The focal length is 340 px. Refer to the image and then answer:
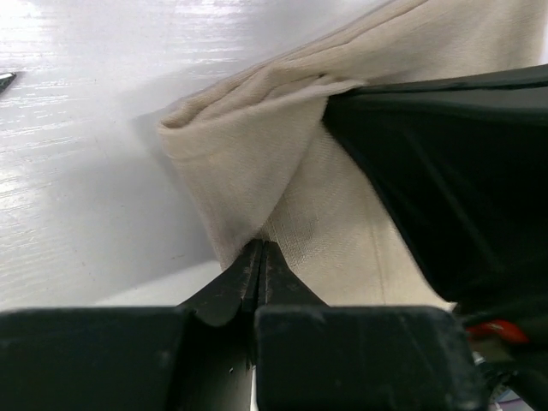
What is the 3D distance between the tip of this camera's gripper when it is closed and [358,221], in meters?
0.052

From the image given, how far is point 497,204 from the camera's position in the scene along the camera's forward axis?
0.085 m

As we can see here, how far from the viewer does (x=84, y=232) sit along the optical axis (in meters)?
0.122

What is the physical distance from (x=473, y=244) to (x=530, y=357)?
3.0cm

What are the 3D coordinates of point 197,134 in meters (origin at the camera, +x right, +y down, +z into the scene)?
(-0.026, -0.025, 0.112)

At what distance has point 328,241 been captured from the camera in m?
0.169

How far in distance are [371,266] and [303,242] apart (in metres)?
0.052

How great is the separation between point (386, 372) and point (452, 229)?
0.267ft

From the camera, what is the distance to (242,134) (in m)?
0.118

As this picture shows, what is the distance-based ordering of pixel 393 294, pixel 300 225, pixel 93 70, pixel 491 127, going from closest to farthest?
pixel 491 127 → pixel 93 70 → pixel 300 225 → pixel 393 294

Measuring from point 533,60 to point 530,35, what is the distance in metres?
0.013

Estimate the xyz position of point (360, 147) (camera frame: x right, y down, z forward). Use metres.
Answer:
(0.031, -0.023, 0.122)

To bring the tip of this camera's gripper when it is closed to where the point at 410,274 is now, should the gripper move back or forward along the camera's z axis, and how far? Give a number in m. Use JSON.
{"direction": "forward", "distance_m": 0.058}

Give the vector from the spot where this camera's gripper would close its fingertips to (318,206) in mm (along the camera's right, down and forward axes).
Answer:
(25, -18, 7)

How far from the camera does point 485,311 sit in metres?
0.088

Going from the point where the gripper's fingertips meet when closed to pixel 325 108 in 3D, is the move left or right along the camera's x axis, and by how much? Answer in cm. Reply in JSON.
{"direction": "right", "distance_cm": 2.5}

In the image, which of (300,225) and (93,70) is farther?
(300,225)

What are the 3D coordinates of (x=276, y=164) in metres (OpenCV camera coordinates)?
(0.000, -0.018, 0.130)

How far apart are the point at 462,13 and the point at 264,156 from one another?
0.332ft

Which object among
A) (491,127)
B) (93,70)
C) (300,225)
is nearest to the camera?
(491,127)

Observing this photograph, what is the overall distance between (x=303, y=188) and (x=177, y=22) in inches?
3.11

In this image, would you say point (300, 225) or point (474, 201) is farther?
point (300, 225)

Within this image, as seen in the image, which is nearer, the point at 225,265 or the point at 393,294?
the point at 225,265

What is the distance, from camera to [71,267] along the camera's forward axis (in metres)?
0.126

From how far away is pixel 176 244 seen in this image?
0.141m

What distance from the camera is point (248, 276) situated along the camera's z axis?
0.326 ft

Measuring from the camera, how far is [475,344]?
94 millimetres
